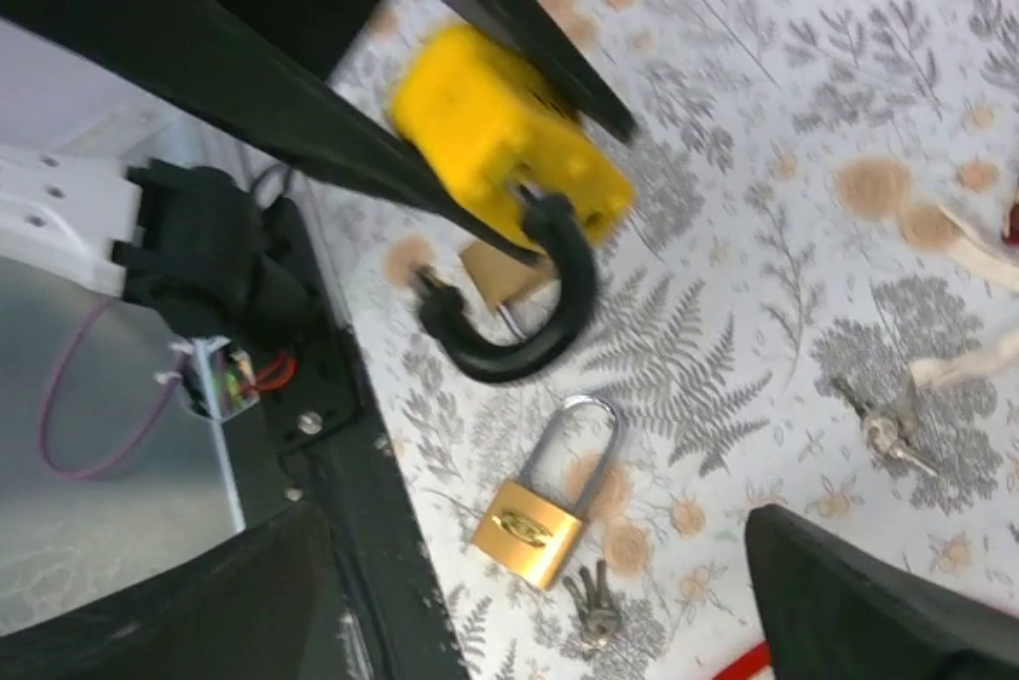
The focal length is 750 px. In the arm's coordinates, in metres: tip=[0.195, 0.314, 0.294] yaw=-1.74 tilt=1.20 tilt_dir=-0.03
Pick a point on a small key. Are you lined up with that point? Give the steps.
Small key: pixel (597, 611)
Where the gripper would land if lowered straight down: (717, 603)
Gap right in the picture ≈ -0.067 m
Gap up in the picture ≈ -0.002 m
Picture right, in the arm's axes = (cos(yaw), sin(yaw)) = (cos(-1.74), sin(-1.74)) = (-0.168, -0.986)
Picture up, in the arm's axes = (-sin(yaw), cos(yaw)) = (0.986, -0.168)
Move = gap right × picture right + gap up × picture up = -0.067 × (-0.168, -0.986) + (-0.002) × (0.986, -0.168) = (0.009, 0.066) m
Target = tip + move = (0.195, 0.314) + (0.009, 0.066) = (0.204, 0.380) m
Distance to move = √(0.009² + 0.066²) = 0.067 m
Lined up (within 0.02 m)? 0.067 ≥ 0.02, so no
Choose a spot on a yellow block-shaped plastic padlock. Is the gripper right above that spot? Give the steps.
Yellow block-shaped plastic padlock: pixel (480, 113)
Where the gripper would land if lowered straight down: (717, 603)
Gap right in the picture ≈ 0.000 m
Gap up in the picture ≈ 0.074 m
Picture right, in the arm's axes = (cos(yaw), sin(yaw)) = (cos(-1.74), sin(-1.74)) = (-0.168, -0.986)
Picture up, in the arm's axes = (-sin(yaw), cos(yaw)) = (0.986, -0.168)
Move = gap right × picture right + gap up × picture up = 0.000 × (-0.168, -0.986) + 0.074 × (0.986, -0.168) = (0.073, -0.012) m
Target = tip + move = (0.195, 0.314) + (0.073, -0.012) = (0.268, 0.302) m
Distance to move = √(0.073² + (-0.012)²) = 0.074 m
Lined up (within 0.02 m)? 0.074 ≥ 0.02, so no
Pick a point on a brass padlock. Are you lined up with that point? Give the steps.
Brass padlock: pixel (525, 536)
Where the gripper would land if lowered straight down: (717, 603)
Gap right in the picture ≈ -0.104 m
Gap up in the picture ≈ 0.039 m
Picture right, in the arm's axes = (cos(yaw), sin(yaw)) = (cos(-1.74), sin(-1.74)) = (-0.168, -0.986)
Picture up, in the arm's axes = (-sin(yaw), cos(yaw)) = (0.986, -0.168)
Move = gap right × picture right + gap up × picture up = -0.104 × (-0.168, -0.986) + 0.039 × (0.986, -0.168) = (0.056, 0.096) m
Target = tip + move = (0.195, 0.314) + (0.056, 0.096) = (0.251, 0.410) m
Distance to move = √(0.056² + 0.096²) = 0.111 m
Lined up (within 0.02 m)? 0.111 ≥ 0.02, so no
